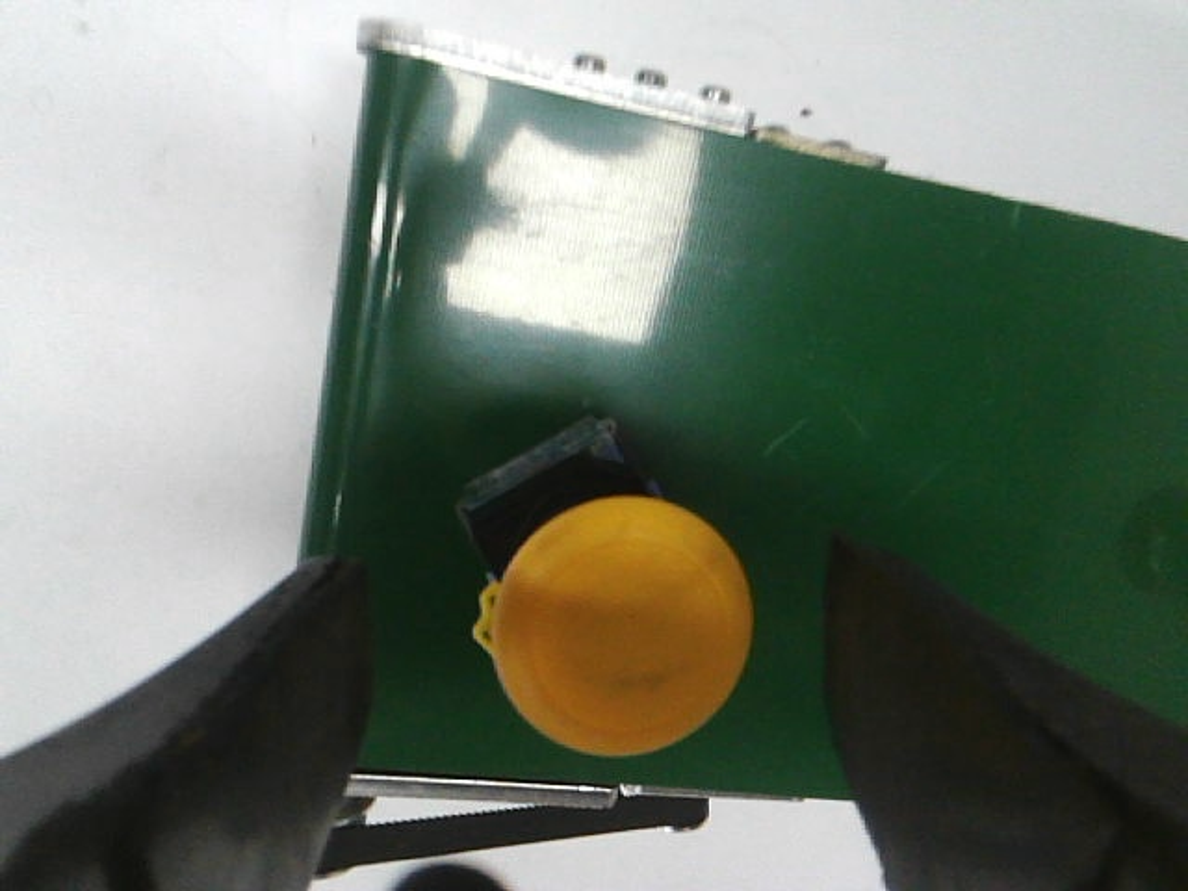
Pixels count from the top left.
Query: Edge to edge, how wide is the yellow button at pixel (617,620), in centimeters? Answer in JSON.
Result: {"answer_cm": 4}
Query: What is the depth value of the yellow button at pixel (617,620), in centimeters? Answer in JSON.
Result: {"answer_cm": 14}
